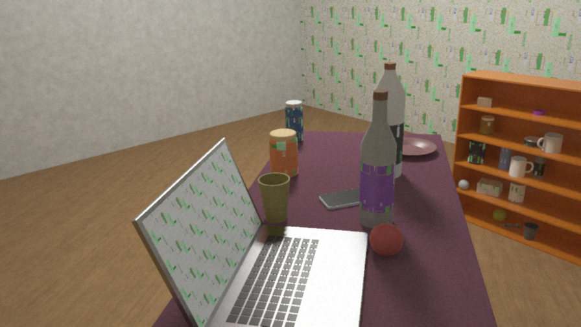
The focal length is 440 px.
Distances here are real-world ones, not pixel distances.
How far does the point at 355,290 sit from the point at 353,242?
0.154 metres

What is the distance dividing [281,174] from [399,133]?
361 mm

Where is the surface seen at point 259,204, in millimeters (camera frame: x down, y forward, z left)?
(102, 1105, 79)

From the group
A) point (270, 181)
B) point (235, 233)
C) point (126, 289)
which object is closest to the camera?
point (235, 233)

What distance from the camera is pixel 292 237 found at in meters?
0.931

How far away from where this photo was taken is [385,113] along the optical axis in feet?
2.944

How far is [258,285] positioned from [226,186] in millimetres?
206

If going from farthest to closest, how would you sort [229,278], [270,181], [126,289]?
[126,289] > [270,181] > [229,278]

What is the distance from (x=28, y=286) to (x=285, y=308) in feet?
6.437

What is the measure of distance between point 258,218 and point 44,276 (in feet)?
5.881

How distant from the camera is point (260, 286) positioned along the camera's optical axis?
30.78 inches

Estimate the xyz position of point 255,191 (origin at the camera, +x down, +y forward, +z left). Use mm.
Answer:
(74, 1176, 93)

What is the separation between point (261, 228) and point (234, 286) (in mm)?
202

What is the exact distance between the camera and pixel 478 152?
2.436 metres

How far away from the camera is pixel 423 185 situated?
1.167 m

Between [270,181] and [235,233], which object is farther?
[270,181]

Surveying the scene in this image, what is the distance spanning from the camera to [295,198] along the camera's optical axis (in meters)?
1.124

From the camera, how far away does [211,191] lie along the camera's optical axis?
81.3 cm

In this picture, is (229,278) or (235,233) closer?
(229,278)

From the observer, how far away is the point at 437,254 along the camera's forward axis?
34.35 inches

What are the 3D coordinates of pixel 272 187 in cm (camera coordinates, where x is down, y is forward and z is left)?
(5.2, 96.5, 4.1)

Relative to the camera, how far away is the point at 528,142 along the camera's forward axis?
222.4cm
